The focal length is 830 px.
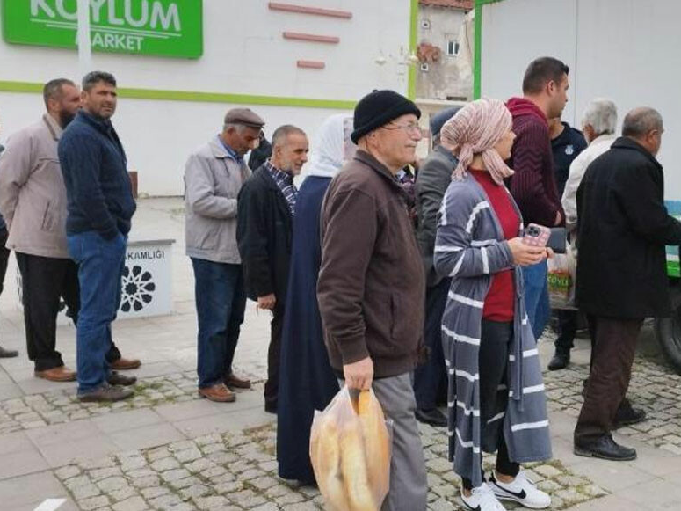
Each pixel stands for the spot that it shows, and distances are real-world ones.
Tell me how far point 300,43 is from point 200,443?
24.2 meters

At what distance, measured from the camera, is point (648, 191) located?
3.98 metres

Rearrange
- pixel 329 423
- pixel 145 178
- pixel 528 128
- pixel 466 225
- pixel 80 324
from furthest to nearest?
pixel 145 178 > pixel 80 324 > pixel 528 128 > pixel 466 225 > pixel 329 423

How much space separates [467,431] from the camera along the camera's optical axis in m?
3.45

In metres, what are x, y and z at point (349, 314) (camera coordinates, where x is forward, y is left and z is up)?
(2.84, -0.03, -0.20)

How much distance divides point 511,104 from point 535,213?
0.64 m

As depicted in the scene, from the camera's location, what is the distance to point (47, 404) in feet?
17.4

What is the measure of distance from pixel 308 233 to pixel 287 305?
1.14ft

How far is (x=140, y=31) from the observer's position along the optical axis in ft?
81.4

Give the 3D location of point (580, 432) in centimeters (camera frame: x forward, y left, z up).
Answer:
(434, -127, -94)

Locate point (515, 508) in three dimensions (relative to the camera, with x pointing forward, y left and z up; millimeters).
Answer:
(3690, -784, -1134)

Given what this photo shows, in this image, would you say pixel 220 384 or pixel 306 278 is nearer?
pixel 306 278

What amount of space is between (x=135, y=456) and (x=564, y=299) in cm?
286

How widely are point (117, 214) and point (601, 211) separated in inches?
115

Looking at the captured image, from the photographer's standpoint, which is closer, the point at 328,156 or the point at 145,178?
the point at 328,156

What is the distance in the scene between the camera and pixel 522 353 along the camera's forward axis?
11.4 feet

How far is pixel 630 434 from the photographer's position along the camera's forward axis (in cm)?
469

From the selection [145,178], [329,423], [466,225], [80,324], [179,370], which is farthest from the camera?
[145,178]

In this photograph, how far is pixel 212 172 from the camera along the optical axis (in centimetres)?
522

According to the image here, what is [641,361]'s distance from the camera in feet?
20.6

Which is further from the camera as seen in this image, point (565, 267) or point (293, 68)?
point (293, 68)

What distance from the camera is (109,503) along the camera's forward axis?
3836mm

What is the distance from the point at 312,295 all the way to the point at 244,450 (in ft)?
3.94
